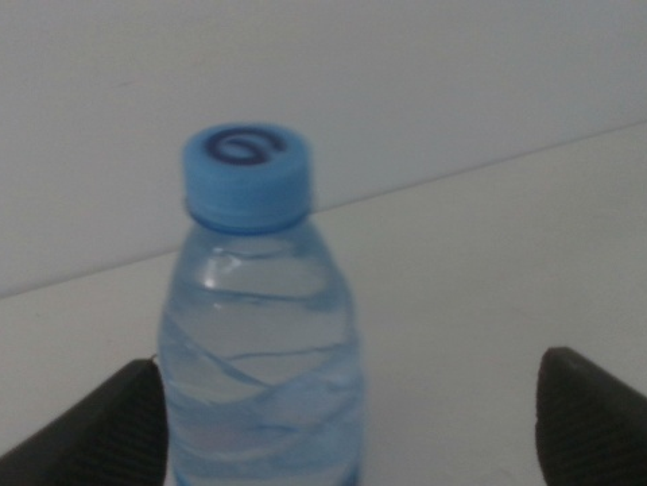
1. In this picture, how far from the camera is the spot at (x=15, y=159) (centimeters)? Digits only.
32.0
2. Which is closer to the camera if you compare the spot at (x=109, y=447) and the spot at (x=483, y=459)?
spot at (x=109, y=447)
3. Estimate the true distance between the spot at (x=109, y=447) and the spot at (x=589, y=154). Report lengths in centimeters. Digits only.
51.1
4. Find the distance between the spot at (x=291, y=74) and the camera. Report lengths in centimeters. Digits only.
36.8
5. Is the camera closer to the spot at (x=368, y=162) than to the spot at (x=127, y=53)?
No.
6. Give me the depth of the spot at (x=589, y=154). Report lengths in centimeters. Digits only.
52.0
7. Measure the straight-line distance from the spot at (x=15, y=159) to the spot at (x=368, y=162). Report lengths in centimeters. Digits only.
22.6
